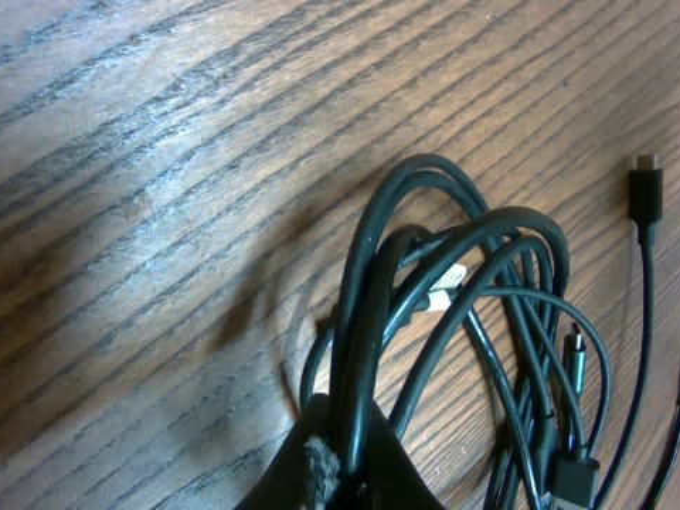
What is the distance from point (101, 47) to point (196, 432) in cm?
8.7

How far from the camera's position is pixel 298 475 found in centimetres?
6.1

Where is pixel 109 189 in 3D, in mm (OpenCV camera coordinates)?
(-47, -14, 95)

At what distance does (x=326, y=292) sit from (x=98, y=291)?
0.055m

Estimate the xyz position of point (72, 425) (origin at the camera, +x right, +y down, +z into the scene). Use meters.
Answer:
(-0.056, 0.036, 0.096)

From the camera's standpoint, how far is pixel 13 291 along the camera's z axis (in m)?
0.088

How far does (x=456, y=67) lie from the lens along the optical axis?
0.465 ft

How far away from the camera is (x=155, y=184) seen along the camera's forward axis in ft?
0.327

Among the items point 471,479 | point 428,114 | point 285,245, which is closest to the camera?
point 285,245

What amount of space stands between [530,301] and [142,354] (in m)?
0.125

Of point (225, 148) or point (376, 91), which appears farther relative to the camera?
point (376, 91)

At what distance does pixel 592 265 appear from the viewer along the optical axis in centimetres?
19.6

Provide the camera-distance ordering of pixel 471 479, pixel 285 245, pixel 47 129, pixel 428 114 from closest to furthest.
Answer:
pixel 47 129 → pixel 285 245 → pixel 428 114 → pixel 471 479

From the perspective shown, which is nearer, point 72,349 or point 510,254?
point 72,349

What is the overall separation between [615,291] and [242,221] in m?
0.181

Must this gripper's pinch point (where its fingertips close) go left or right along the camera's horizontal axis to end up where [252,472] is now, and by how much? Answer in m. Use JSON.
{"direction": "left", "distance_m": 0.024}

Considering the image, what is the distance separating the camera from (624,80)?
19.3 cm

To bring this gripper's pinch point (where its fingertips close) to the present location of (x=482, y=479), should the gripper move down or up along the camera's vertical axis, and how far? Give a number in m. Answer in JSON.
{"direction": "down", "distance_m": 0.051}

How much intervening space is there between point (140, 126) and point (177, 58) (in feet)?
0.055

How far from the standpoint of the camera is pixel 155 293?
4.03 inches

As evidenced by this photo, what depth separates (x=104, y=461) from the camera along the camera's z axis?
0.100 metres

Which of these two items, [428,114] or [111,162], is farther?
[428,114]

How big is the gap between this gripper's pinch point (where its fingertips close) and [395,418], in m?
0.043

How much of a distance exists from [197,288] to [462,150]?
9.2cm

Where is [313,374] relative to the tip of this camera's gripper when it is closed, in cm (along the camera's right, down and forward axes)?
(-0.8, -0.2, 2.8)

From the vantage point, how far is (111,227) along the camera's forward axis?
0.096m

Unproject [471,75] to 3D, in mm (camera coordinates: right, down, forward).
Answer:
(42, -57, 146)
